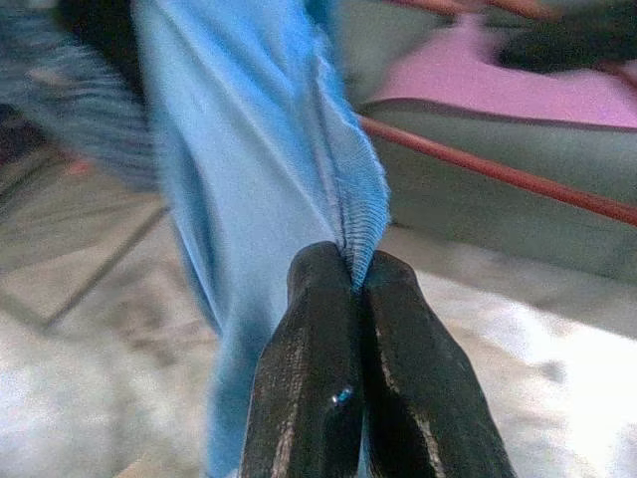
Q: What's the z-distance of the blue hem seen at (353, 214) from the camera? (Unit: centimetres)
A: That's 8.5 centimetres.
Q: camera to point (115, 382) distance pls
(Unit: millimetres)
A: It's 941 millimetres away.
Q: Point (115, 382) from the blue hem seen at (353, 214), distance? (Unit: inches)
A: Roughly 41.0 inches in a straight line.
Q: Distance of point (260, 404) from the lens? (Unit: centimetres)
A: 6.0 centimetres, roughly.
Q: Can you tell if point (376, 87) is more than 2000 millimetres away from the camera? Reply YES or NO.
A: NO.
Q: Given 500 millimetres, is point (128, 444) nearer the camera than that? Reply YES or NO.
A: NO.
